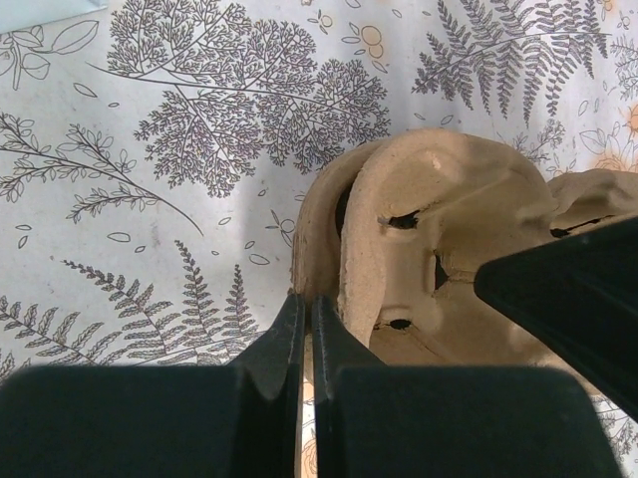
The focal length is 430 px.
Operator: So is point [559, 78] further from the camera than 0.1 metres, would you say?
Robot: Yes
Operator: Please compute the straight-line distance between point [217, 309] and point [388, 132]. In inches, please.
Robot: 5
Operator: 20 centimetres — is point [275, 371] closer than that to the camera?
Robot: Yes
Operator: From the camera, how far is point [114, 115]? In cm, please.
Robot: 17
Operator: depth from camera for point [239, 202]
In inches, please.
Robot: 8
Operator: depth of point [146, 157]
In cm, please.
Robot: 18
